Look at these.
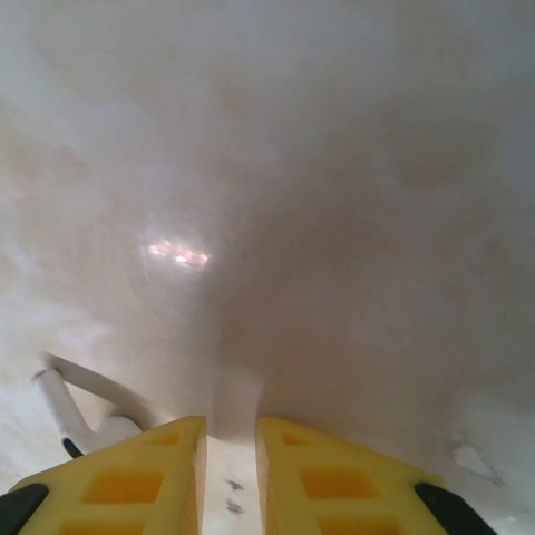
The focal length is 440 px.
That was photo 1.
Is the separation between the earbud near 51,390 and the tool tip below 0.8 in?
No.

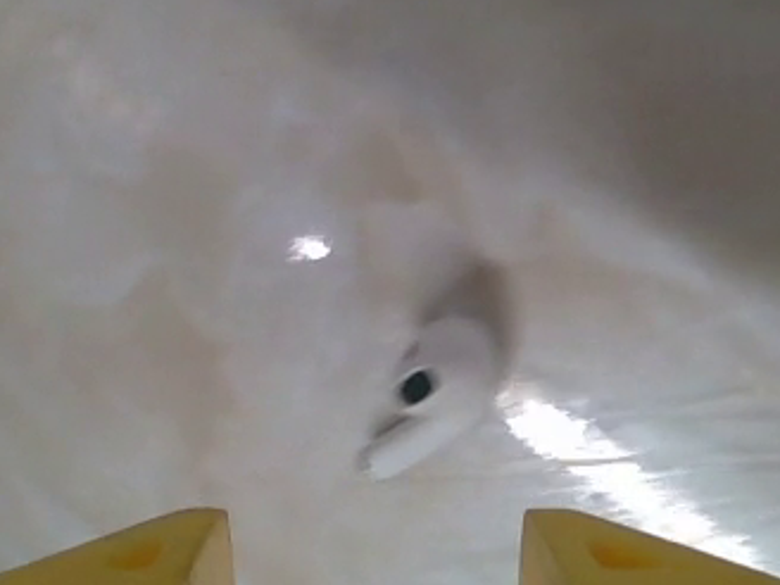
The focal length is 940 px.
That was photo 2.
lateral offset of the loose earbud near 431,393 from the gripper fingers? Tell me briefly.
That's 0.3 in right.

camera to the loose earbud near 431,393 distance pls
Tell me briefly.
The camera is 5.2 in from the loose earbud near 431,393.

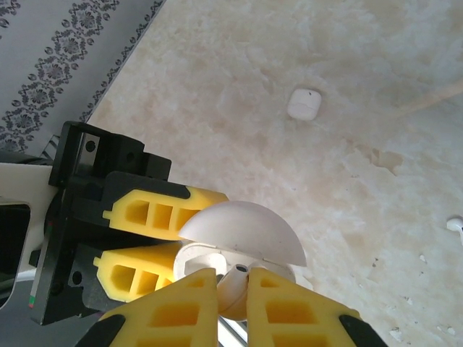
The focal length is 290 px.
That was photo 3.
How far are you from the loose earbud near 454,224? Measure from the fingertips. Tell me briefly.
14.2 in.

